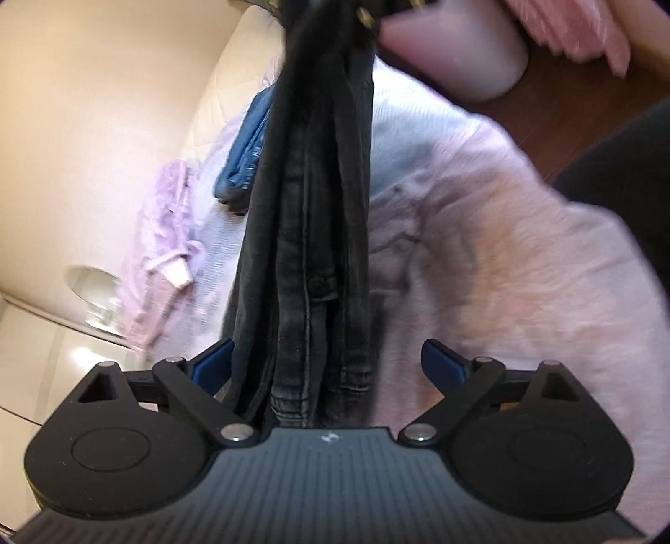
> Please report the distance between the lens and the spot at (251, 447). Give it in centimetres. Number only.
5.8
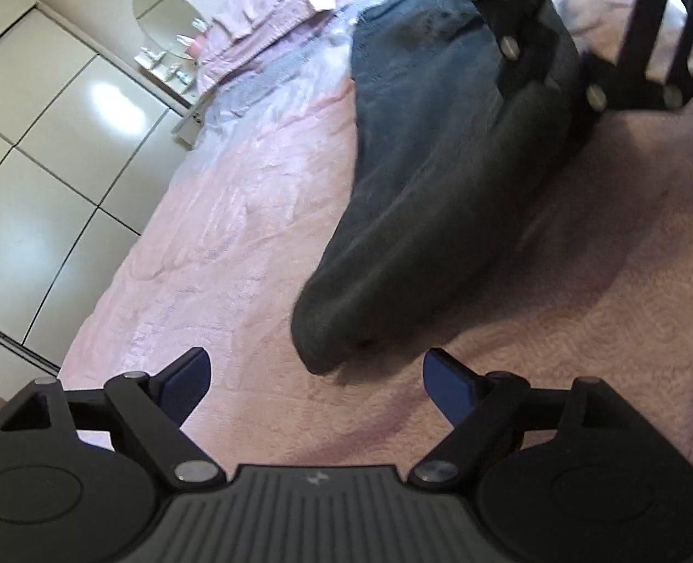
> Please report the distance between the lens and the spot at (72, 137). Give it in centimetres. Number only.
175.0
